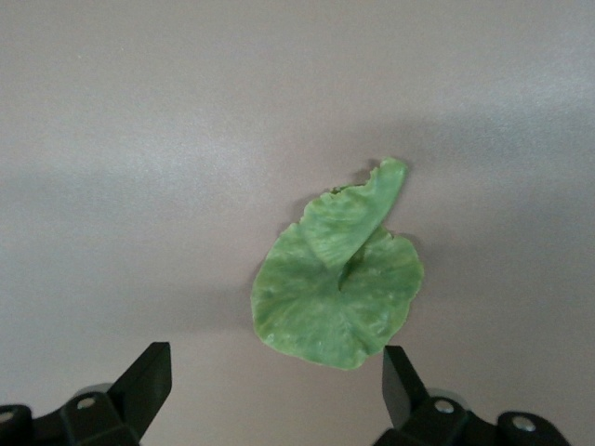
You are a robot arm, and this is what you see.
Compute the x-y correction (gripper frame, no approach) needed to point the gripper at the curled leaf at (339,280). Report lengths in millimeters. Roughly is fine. right 36 millimeters, up 21 millimeters
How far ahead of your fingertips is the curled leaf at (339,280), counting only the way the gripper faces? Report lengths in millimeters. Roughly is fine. roughly 74 millimeters
